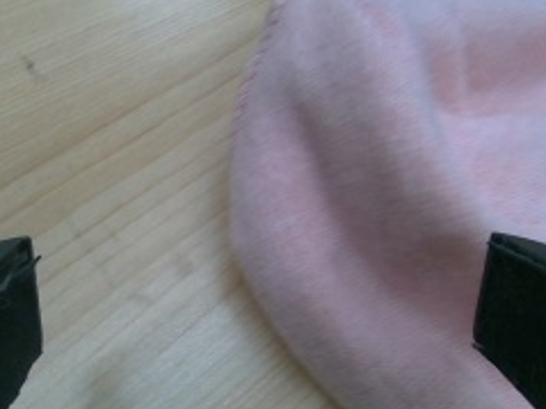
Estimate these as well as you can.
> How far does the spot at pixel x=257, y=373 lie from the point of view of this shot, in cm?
Close to 13.9 centimeters.
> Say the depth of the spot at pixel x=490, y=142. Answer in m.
The camera is 0.158 meters from the spot at pixel x=490, y=142.
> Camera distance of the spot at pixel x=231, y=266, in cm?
15.4 centimeters or so.
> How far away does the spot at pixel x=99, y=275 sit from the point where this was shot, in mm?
Roughly 146 millimeters from the viewpoint.
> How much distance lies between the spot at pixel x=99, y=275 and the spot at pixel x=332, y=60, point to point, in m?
It's about 0.092 meters.
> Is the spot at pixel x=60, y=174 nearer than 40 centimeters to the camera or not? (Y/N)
Y
